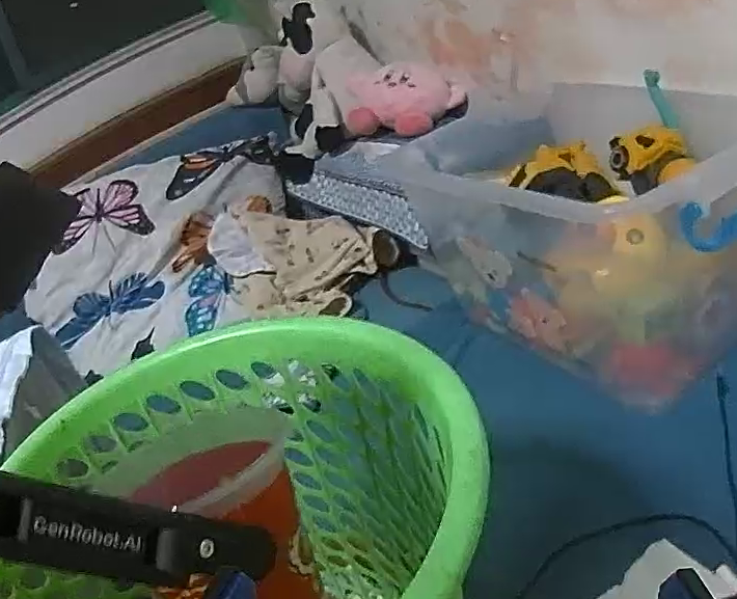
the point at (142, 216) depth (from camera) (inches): 48.7
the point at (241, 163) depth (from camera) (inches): 51.6
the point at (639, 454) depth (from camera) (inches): 21.9
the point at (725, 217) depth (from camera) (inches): 20.1
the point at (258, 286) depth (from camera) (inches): 43.9
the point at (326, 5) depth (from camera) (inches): 47.9
